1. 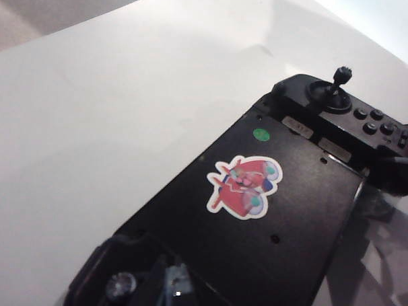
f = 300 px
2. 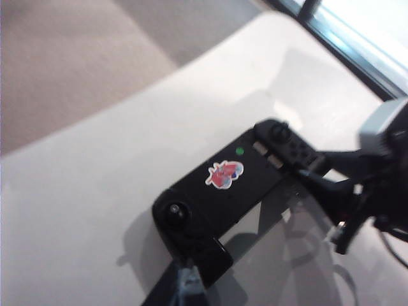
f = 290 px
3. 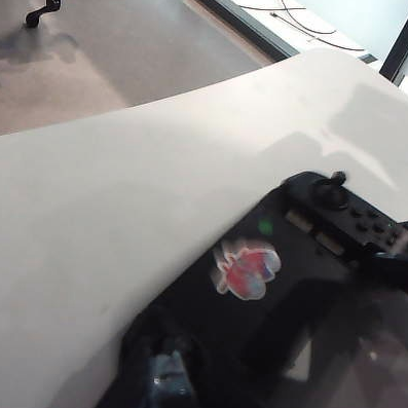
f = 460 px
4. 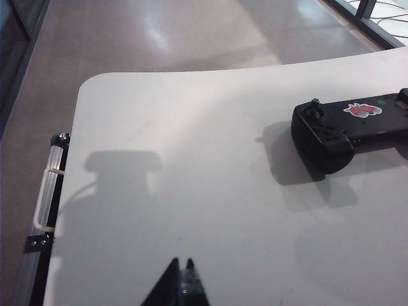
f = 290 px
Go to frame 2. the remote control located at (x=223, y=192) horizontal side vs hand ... right
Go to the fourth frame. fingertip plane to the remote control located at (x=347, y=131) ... 275 mm
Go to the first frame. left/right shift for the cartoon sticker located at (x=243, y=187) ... right: 31 mm
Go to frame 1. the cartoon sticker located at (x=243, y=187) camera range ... 154 mm
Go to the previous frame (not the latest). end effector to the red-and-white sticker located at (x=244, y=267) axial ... 178 mm
